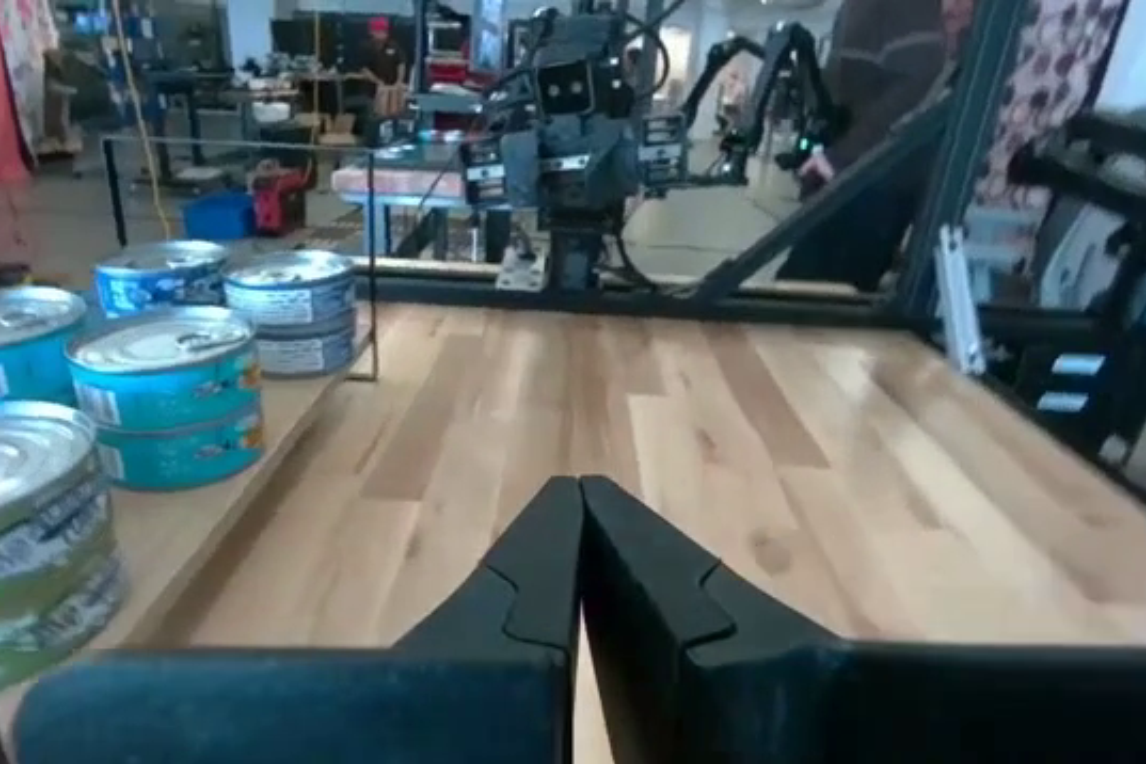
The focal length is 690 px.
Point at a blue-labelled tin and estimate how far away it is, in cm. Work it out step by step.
Position in the image: (163, 274)
Endpoints: (98, 284), (223, 269)
Size in the image = √((223 - 98)² + (284 - 269)²) = 126 px
Real size ≈ 7.8 cm
Distance from the camera = focal length · real size / size in the image = 690 · 7.8 / 126 = 42.7 cm
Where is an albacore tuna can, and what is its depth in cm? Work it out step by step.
Position in the image: (291, 289)
Endpoints: (226, 293), (352, 284)
Size in the image = √((352 - 226)² + (293 - 284)²) = 126 px
Real size ≈ 7.8 cm
Distance from the camera = focal length · real size / size in the image = 690 · 7.8 / 126 = 42.7 cm
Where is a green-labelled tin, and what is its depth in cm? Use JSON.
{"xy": [20, 641], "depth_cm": 21.9}
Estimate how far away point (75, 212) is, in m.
4.54
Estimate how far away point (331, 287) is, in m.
0.45
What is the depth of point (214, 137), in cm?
424.4
